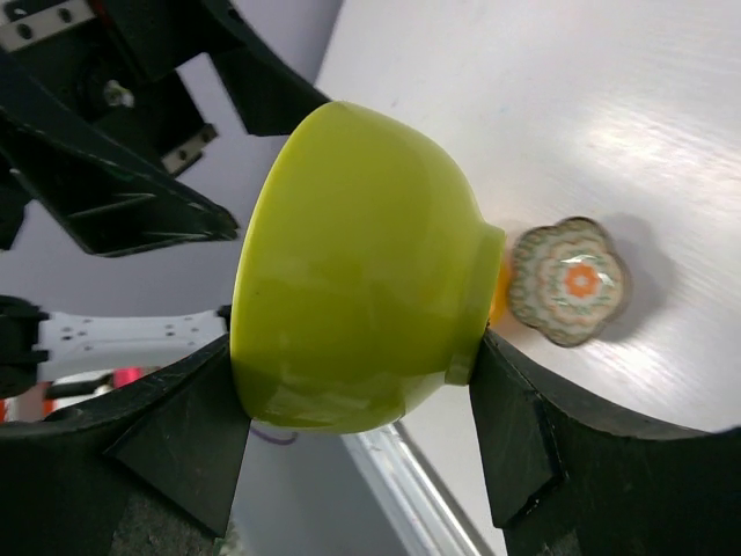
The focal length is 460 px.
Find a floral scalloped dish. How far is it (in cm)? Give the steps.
Position in the image: (570, 286)
Endpoints: (537, 228), (591, 337)
Span in the image = √((591 - 537)² + (337 - 228)²) = 122 px
Actual span ≈ 9.6 cm
Distance = focal length × actual span / span in the image = 460 × 9.6 / 122 = 36.2 cm
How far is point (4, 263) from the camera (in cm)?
70.4
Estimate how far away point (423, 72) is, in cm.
54.2
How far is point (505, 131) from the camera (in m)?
0.44
